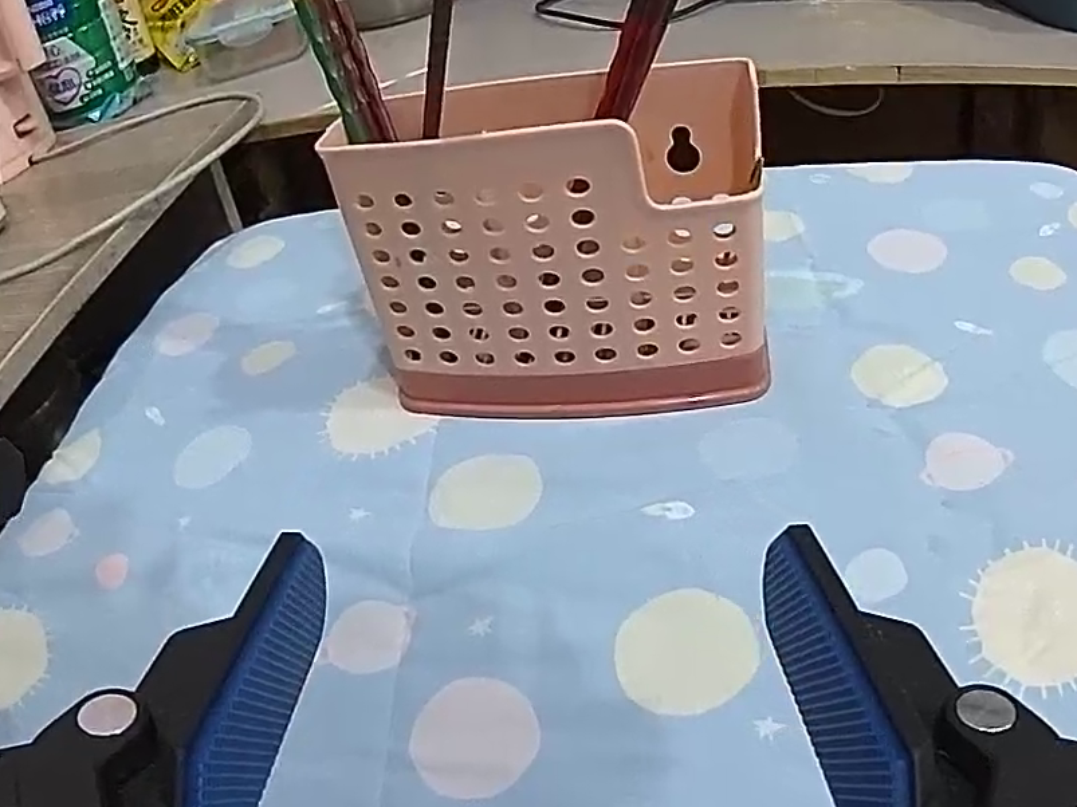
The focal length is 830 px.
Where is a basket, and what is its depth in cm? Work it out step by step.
Location: (550, 259)
Edges: (361, 269), (760, 227)
Size in pixels = √((760 - 361)² + (269 - 227)²) = 401 px
Real size ≈ 17.9 cm
Distance = focal length · real size / size in pixels = 830 · 17.9 / 401 = 37.0 cm
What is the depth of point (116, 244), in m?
0.52
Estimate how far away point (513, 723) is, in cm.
27.3
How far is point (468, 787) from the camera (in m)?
0.26
